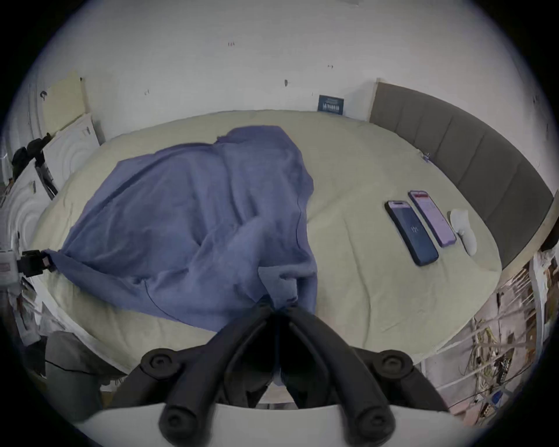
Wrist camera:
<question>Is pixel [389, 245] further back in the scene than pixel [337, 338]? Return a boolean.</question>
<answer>True</answer>
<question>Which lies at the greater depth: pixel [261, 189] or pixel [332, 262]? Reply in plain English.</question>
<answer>Checking pixel [261, 189] against pixel [332, 262], the farther from the camera turns out to be pixel [261, 189].</answer>
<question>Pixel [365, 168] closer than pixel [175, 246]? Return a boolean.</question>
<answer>False</answer>
